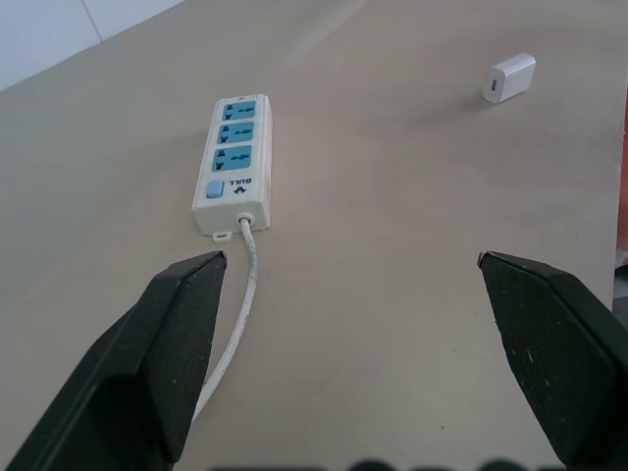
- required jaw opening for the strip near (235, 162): 5.7 cm
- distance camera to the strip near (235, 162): 32.1 cm
